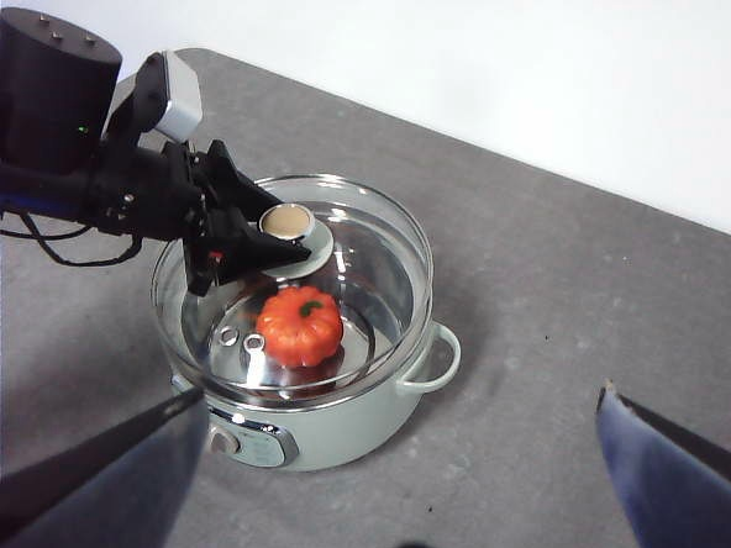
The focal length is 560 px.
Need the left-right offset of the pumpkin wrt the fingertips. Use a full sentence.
To be in line with the pumpkin, the fingertips should slide 95 millimeters to the left.
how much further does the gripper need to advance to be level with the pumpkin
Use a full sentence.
Along where the gripper points, the separation between its tips and the pumpkin is 345 millimeters.
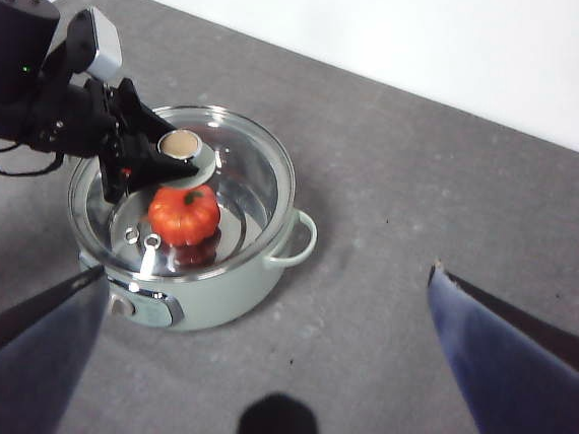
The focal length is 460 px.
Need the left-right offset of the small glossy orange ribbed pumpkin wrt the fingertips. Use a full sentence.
To be in line with the small glossy orange ribbed pumpkin, the fingertips should slide 93 millimeters to the left.
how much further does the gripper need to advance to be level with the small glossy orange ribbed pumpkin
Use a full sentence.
Along where the gripper points, the separation between its tips and the small glossy orange ribbed pumpkin is 345 millimeters.
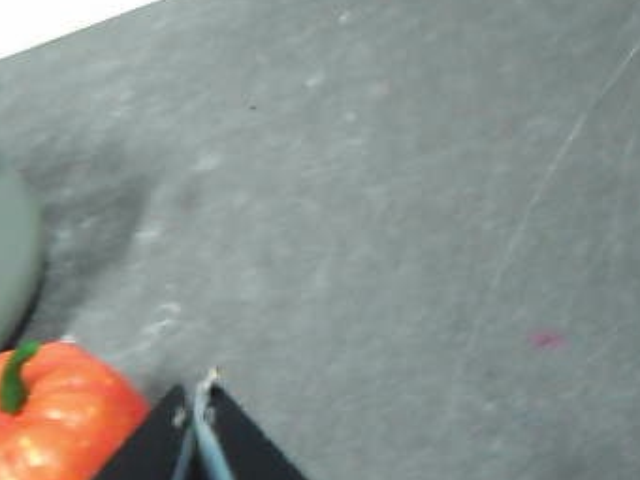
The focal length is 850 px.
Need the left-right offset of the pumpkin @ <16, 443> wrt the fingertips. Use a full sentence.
To be in line with the pumpkin @ <16, 443>, the fingertips should slide 56 millimeters to the left.
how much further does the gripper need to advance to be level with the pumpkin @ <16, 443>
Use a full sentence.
Along where the gripper points, the separation between its tips and the pumpkin @ <16, 443> is 110 millimeters.
